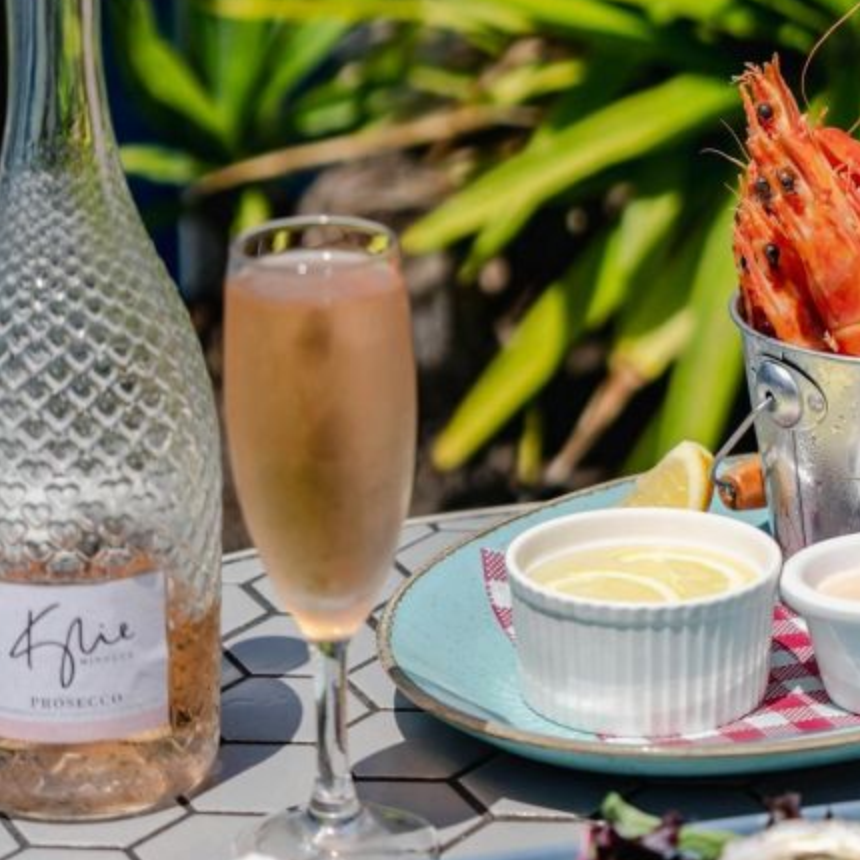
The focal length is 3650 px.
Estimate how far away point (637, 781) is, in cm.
131.9
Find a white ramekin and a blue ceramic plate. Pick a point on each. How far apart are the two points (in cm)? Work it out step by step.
White ramekin: at (643, 637), depth ≈ 132.8 cm
Blue ceramic plate: at (491, 699), depth ≈ 136.3 cm
Difference across the image ≈ 6.3 cm
Depth difference = 136.3 - 132.8 = 3.5 cm
Total distance = √(difference across the image² + depth difference²) = √(6.3² + 3.5²) = 7.2 cm
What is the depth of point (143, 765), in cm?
129.5
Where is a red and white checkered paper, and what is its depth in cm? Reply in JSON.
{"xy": [803, 675], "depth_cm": 140.0}
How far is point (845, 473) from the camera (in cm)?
143.2
